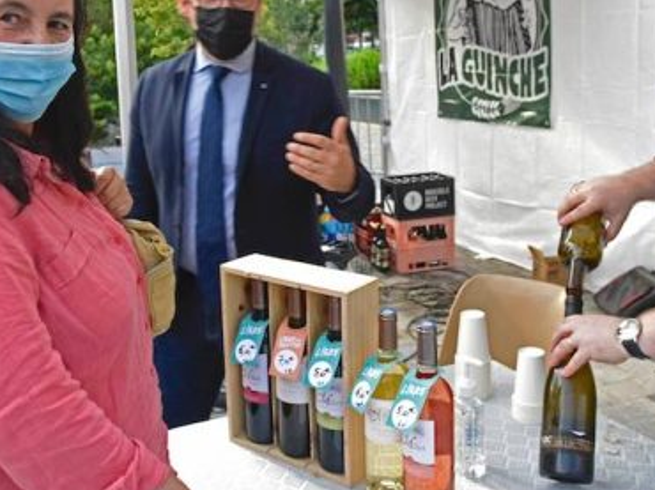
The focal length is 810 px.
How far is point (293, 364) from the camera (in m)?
1.582
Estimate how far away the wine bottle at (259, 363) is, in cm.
164.4
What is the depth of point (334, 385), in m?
1.512
